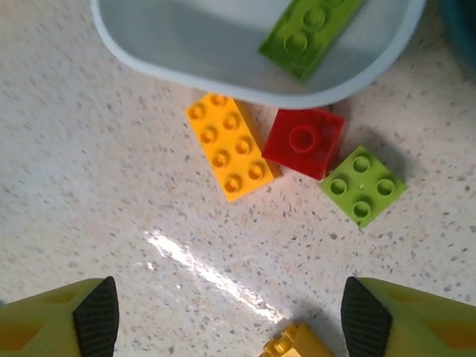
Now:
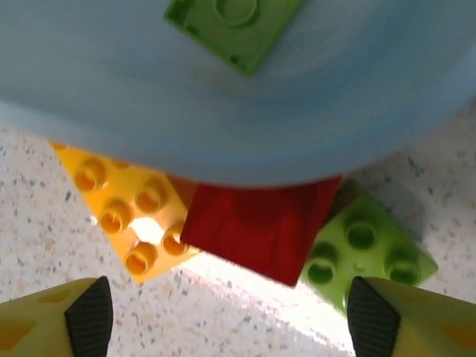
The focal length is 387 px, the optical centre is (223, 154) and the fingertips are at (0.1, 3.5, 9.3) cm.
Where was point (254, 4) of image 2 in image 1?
[305, 44]
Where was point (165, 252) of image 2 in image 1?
[249, 178]
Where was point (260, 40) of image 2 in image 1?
[308, 62]
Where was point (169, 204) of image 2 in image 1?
[252, 151]
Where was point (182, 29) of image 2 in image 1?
[267, 57]
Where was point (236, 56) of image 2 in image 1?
[295, 69]
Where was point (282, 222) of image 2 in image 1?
[314, 146]
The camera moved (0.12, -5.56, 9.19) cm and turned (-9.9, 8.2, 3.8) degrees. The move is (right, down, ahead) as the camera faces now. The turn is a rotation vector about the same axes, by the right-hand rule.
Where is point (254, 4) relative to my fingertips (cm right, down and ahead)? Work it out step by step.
Same point in image 1: (305, 44)
Lens distortion: small
Corrected for the turn = (305, 44) rotated by (9.9, -8.2, -3.8) degrees = (242, -34)
Shift in y = -34 − 4 = -38 px
Pixels from centre = -34 − 154 = -188 px
Depth = (focal length × move down − pixels from centre × move ahead) ÷ shift = (387 × (-5.56) − (-188) × 9.19) ÷ (-38) = (-2151.72 − (-1727.72)) ÷ (-38) = -424 ÷ (-38) = 11.2 cm
Right of the camera = (x − centre x) × depth ÷ focal length = (254 − 223) × 11.2 ÷ 387 = 0.9 cm
Down from the camera = (y − centre y) × depth ÷ focal length = (4 − 154) × 11.2 ÷ 387 = -4.3 cm
From the fingertips = (right, down, depth) − fingertips = (0.9, -4.3, 11.2) − (0.1, 3.5, 9.3) = (0.8, -7.8, 1.9) cm
Would closing now pinch that exact spot? no
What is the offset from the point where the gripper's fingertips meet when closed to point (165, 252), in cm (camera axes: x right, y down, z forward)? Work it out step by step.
Same point in image 1: (249, 178)
Lens distortion: small
Corrected for the turn = (249, 178) rotated by (9.9, -8.2, -3.8) degrees = (193, 111)
Shift in y = 111 − 252 = -141 px
Pixels from centre = 111 − 154 = -43 px
Depth = (focal length × move down − pixels from centre × move ahead) ÷ shift = (387 × (-5.56) − (-43) × 9.19) ÷ (-141) = (-2151.72 − (-395.17)) ÷ (-141) = -1756.55 ÷ (-141) = 12.5 cm
Right of the camera = (x − centre x) × depth ÷ focal length = (165 − 223) × 12.5 ÷ 387 = -1.9 cm
Down from the camera = (y − centre y) × depth ÷ focal length = (252 − 154) × 12.5 ÷ 387 = 3.2 cm
From the fingertips = (right, down, depth) − fingertips = (-1.9, 3.2, 12.5) − (0.1, 3.5, 9.3) = (-2.0, -0.3, 3.2) cm
Would closing now pinch that exact spot? no
